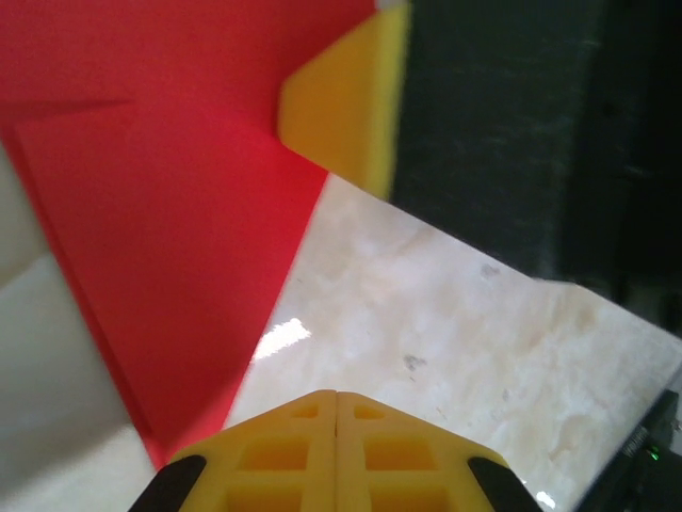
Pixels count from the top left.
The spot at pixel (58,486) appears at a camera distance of 8.9 cm.
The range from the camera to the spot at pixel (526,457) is 23.5 cm.
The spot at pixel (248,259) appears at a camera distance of 10.6 cm.
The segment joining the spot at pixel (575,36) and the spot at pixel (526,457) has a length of 23.7 cm.
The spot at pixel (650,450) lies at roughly 33.9 cm from the camera.
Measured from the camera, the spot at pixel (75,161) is 8.0 cm away.
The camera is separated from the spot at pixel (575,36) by 6.2 cm.
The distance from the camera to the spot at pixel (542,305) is 21.3 cm.
